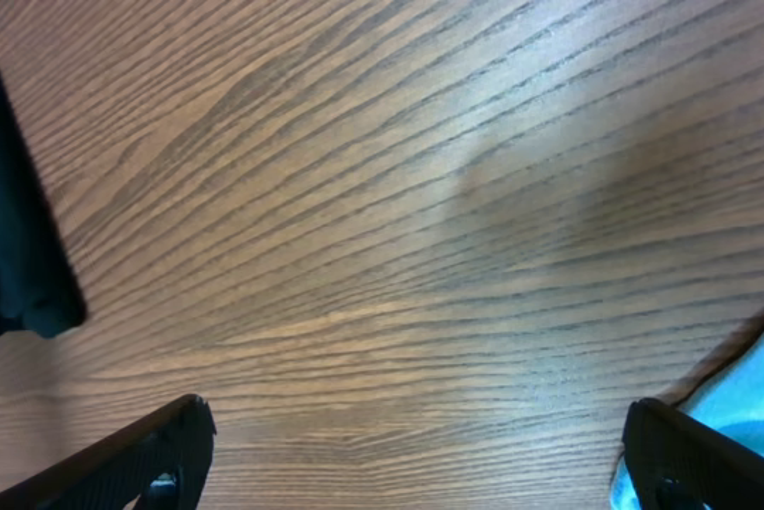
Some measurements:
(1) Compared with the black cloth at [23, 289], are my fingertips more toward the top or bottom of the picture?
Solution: Bottom
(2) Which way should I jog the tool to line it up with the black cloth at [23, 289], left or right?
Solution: left
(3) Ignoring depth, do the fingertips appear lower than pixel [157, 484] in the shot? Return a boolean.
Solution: False
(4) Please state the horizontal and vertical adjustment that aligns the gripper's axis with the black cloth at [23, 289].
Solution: 10.2 in left and 2.9 in down
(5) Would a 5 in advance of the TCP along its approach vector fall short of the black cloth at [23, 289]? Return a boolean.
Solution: True
